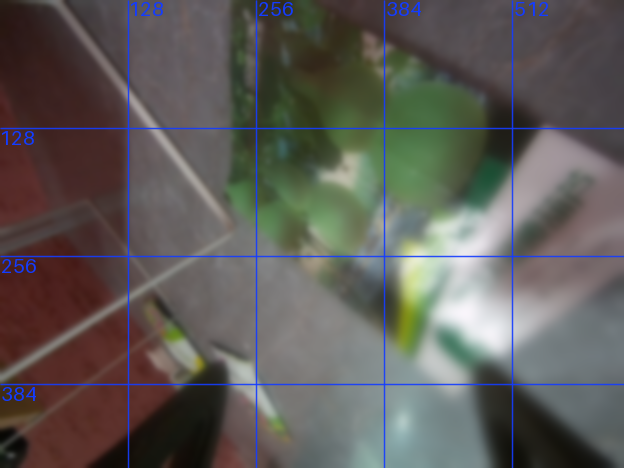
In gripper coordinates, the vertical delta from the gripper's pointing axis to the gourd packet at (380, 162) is six centimetres up.
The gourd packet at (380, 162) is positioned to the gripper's right.
